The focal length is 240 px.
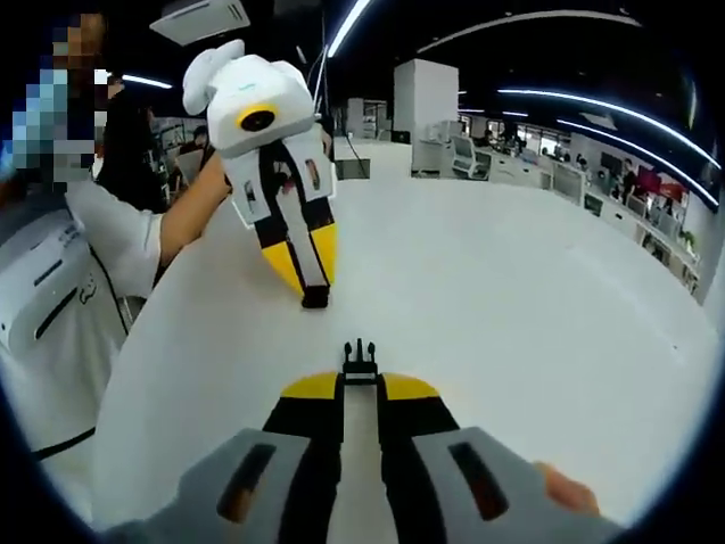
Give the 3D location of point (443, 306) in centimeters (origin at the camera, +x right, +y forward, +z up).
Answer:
(6.8, 19.5, -2.9)

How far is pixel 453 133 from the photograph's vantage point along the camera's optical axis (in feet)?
10.82

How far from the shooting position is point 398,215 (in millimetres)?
373

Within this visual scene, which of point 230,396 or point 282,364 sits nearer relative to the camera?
point 230,396

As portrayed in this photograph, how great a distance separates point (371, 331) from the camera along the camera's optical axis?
0.17m

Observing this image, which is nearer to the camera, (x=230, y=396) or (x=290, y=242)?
(x=230, y=396)

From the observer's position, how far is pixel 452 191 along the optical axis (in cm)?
53.1

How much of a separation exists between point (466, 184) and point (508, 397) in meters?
0.62

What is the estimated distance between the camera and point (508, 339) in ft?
0.52

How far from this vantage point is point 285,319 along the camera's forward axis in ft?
0.60

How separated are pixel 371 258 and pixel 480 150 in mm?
3420

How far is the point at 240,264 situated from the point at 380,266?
15.8cm

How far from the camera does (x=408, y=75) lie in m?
3.47

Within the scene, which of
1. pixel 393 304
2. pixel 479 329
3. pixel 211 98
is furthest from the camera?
pixel 393 304

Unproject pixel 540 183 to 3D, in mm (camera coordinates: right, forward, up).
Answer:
(1872, 1903, 929)

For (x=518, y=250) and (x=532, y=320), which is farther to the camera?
(x=518, y=250)

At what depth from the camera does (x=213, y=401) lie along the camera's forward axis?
11.6cm

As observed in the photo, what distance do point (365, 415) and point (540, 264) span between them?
283 mm

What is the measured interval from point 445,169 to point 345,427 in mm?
3957

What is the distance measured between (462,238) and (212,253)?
1.117 feet

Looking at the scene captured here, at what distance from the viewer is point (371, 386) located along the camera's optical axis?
139 millimetres

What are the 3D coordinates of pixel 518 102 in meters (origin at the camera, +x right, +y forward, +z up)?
(3.379, 3.398, 3.655)

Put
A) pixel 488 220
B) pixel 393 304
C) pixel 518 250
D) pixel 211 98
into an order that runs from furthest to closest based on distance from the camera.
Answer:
pixel 488 220 > pixel 518 250 > pixel 393 304 > pixel 211 98
